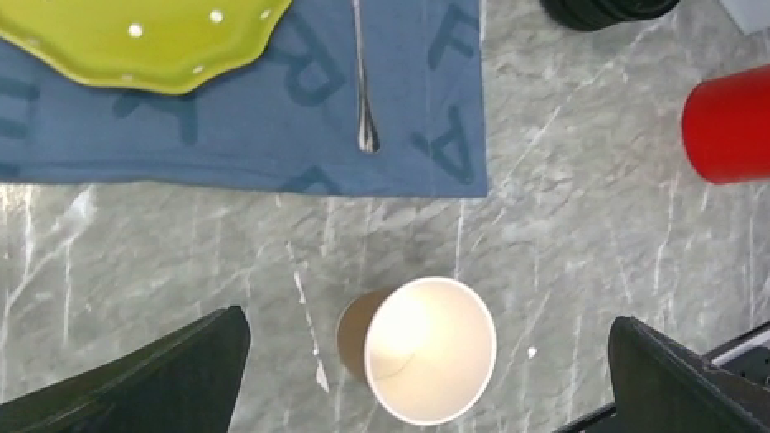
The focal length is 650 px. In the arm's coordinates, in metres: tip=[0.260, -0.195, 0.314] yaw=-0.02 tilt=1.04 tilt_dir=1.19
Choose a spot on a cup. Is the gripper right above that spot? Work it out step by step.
Cup: at (417, 339)
Going straight down, the gripper lands at: (197, 297)
Error right in the image ≈ 0.154 m
Error up in the image ≈ -0.029 m
Image right, in the arm's axes = (cos(yaw), sin(yaw)) = (cos(-0.02), sin(-0.02)) = (1.000, -0.020)
Image up, in the arm's axes = (-sin(yaw), cos(yaw)) = (0.020, 1.000)
Move = error right × image right + error up × image up = 0.154 × (1.000, -0.020) + (-0.029) × (0.020, 1.000) = (0.153, -0.032) m
New position = tip + move = (0.260, -0.195) + (0.153, -0.032) = (0.413, -0.227) m
Distance to move = √(0.153² + (-0.032)²) = 0.156 m
Lined up (within 0.02 m)? 0.156 ≥ 0.02, so no
